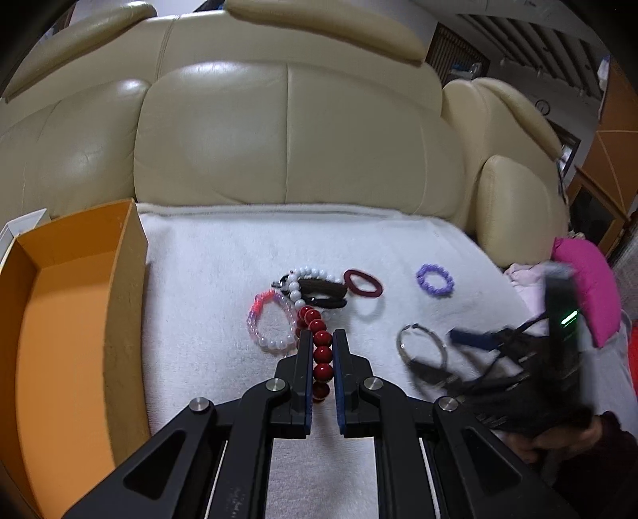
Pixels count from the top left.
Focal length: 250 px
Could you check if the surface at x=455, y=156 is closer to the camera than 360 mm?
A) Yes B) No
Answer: B) No
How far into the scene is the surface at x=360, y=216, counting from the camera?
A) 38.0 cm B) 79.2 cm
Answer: A) 38.0 cm
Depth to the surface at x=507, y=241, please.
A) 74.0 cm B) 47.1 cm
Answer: B) 47.1 cm
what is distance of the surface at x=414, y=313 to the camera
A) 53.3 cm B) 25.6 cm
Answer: B) 25.6 cm
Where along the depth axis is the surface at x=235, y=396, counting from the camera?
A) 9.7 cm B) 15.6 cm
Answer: B) 15.6 cm
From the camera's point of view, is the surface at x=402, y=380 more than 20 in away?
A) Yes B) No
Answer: B) No
